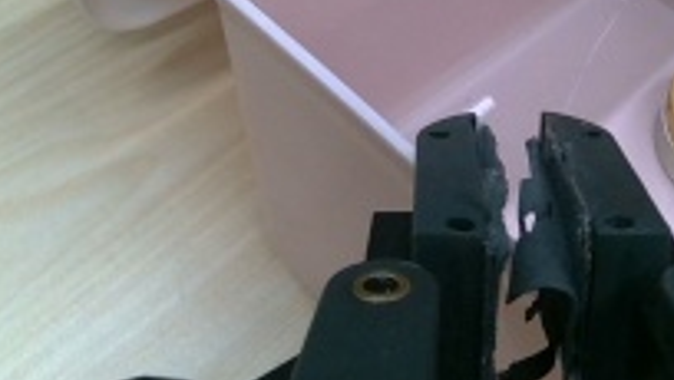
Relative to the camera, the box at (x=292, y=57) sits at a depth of 113 millimeters.
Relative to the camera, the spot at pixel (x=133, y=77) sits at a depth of 286 millimeters.
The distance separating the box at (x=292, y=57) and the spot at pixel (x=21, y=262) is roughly 169 millimeters.
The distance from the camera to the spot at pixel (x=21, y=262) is 248 millimeters.
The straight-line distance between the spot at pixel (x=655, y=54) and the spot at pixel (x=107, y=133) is 222 millimeters.
